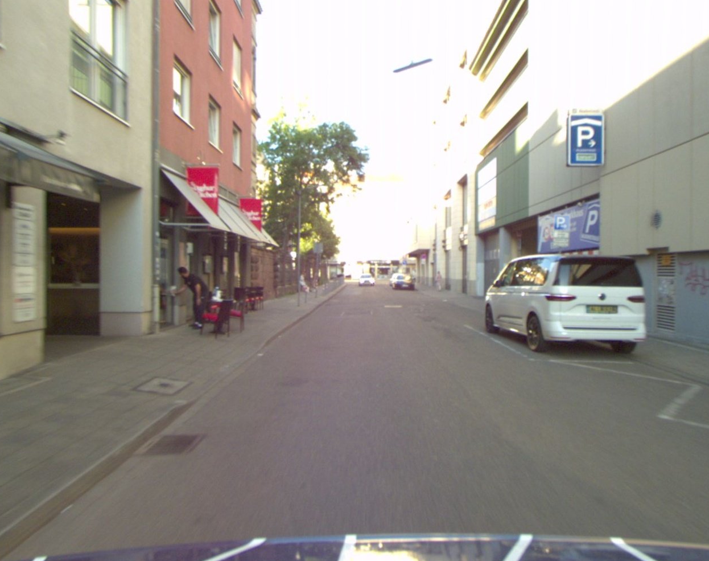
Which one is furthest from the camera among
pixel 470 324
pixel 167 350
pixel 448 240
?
pixel 448 240

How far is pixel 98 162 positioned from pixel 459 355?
742cm

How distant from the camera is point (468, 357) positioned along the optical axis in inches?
390

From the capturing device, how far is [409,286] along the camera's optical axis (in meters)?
47.5

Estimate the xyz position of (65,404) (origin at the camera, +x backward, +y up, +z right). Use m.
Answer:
(-6.11, -1.46, -3.42)

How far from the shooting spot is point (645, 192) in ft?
42.9

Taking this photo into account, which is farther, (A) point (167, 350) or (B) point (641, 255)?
(B) point (641, 255)

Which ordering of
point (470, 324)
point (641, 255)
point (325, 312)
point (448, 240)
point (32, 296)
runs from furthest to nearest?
point (448, 240)
point (325, 312)
point (470, 324)
point (641, 255)
point (32, 296)

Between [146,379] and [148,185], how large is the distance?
4.66 metres

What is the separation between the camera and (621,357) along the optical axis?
9.86 m

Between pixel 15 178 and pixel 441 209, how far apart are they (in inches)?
1737

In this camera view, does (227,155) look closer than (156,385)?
No

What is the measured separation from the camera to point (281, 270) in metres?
29.9

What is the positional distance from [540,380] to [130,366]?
650 centimetres

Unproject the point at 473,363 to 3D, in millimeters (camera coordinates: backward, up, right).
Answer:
(-9320, -1473, 2135)

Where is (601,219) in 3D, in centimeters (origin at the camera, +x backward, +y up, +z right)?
(-1555, 182, 739)

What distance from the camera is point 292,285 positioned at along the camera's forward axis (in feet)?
110

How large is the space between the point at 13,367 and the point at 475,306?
21263 millimetres

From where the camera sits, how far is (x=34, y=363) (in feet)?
23.4

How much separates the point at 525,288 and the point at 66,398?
840 cm

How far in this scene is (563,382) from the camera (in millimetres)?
7779

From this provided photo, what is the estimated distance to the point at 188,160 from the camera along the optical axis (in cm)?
1320

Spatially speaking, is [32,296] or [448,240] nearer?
[32,296]
